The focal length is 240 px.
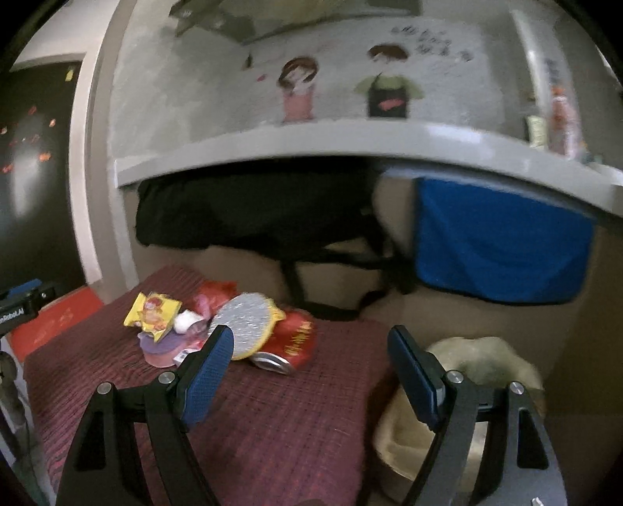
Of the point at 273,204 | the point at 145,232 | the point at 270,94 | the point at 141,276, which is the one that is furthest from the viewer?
the point at 270,94

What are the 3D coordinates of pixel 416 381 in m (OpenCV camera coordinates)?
(0.040, 0.044, 0.075)

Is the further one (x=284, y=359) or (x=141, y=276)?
(x=141, y=276)

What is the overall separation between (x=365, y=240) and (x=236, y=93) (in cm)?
109.2

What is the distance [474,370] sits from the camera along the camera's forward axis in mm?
292

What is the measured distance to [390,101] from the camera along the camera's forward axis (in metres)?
0.715

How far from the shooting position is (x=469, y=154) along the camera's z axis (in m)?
0.245

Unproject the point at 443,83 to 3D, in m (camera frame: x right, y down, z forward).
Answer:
(0.500, -0.674, 0.597)

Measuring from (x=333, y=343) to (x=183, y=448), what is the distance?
33.9cm

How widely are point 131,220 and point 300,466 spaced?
892 mm

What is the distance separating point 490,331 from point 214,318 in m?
0.470

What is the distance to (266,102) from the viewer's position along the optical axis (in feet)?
2.970

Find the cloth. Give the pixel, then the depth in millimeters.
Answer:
(273, 413), 243 millimeters

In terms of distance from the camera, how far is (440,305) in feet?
1.166

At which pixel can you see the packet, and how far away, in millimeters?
(152, 315), 303 millimeters

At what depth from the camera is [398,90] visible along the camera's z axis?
2.245 ft

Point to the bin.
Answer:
(467, 374)

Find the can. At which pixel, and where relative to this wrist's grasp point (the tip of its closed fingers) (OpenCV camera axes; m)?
(290, 343), offset (-0.027, 0.068, 0.174)

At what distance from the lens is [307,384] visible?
28.7 centimetres

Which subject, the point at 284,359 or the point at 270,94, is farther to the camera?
the point at 270,94

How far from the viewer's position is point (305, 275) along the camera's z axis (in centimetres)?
44.7

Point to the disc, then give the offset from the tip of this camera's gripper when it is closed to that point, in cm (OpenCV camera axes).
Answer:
(245,325), offset (-8.7, 4.7, 17.7)
